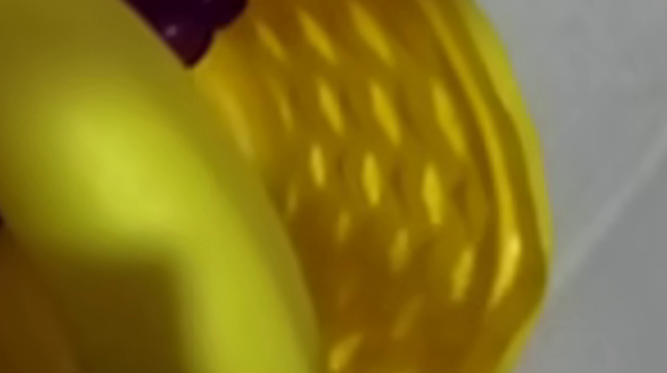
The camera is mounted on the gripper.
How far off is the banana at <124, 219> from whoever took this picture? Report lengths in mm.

In this image, the depth of the banana at <124, 219> is roughly 97 mm.

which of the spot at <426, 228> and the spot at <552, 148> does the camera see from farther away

Ranking the spot at <426, 228> and the spot at <552, 148> by depth, the farther comes out as the spot at <552, 148>.

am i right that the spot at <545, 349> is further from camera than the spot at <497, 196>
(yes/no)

yes

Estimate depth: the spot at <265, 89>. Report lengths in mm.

From the viewpoint of this photo, the spot at <265, 89> is 241 mm away.

